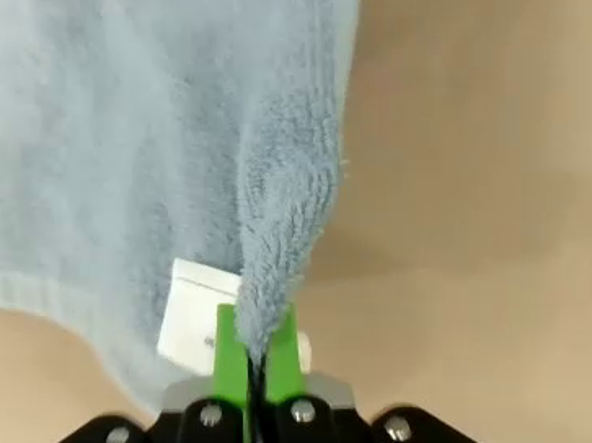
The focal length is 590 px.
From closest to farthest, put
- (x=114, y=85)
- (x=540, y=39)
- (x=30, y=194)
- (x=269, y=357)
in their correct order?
(x=269, y=357) → (x=540, y=39) → (x=114, y=85) → (x=30, y=194)

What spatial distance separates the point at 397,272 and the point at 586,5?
0.14m

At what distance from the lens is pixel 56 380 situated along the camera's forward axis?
293 millimetres

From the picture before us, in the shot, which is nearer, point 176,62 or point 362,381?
point 176,62

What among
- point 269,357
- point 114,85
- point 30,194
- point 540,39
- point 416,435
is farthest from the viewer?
point 30,194

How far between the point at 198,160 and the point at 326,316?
0.09 meters

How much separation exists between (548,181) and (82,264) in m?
0.21

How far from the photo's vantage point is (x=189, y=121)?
230mm

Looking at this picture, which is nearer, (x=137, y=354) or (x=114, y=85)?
(x=114, y=85)

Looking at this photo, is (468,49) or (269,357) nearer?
(269,357)

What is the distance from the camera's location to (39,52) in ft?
0.78

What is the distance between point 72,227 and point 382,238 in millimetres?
141

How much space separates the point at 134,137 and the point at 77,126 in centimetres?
3.0

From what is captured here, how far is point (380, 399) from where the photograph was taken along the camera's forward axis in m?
0.27

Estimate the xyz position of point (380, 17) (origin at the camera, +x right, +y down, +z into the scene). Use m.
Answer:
(0.034, -0.079, 0.219)

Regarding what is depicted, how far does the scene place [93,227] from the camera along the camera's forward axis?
25.9 cm

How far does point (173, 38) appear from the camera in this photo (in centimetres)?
22.4

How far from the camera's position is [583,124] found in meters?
0.22

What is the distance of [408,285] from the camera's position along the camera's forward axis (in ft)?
0.83

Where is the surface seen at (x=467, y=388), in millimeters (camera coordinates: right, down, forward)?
(81, 79, 265)

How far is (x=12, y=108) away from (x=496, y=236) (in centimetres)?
22.3

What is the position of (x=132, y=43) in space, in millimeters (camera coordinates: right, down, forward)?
(-66, -73, 227)

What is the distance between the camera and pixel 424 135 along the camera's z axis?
231mm
